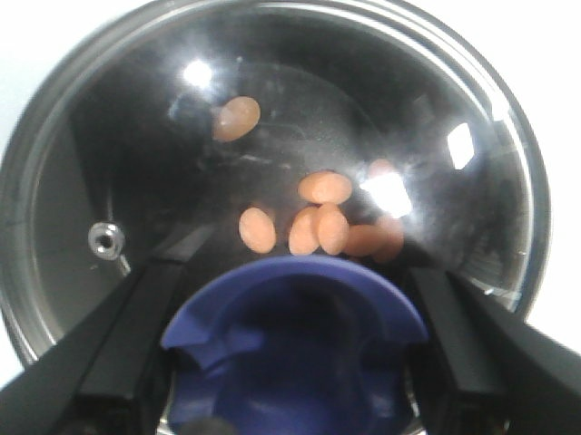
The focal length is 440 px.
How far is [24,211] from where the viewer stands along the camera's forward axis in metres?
0.135

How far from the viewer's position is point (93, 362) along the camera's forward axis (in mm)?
74

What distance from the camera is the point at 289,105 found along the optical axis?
0.210 metres

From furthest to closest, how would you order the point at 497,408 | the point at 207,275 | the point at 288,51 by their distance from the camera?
1. the point at 207,275
2. the point at 288,51
3. the point at 497,408

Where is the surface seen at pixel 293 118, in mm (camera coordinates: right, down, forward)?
(1, -38, 213)

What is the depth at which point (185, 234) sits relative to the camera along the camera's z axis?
0.712 ft

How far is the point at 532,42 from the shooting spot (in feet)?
0.739

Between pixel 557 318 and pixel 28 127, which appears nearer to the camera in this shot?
pixel 28 127

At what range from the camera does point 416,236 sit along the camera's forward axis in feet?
0.594

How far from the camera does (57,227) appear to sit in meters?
0.161

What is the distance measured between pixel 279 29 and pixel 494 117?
8.3cm

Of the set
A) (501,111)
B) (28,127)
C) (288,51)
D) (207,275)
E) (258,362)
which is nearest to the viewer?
(258,362)

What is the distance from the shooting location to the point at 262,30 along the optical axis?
162mm

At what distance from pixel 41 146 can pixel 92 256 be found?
0.067 m

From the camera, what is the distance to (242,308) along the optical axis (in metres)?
0.092

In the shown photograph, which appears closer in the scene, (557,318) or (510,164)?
(510,164)

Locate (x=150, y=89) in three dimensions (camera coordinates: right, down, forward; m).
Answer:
(-0.057, -0.044, 0.182)

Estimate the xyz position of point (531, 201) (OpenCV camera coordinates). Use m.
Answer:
(0.085, 0.001, 0.158)

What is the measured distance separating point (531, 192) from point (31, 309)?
17.2cm

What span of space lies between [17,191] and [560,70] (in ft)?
0.815

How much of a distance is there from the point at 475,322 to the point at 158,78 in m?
0.146

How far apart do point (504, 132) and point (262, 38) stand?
0.312ft
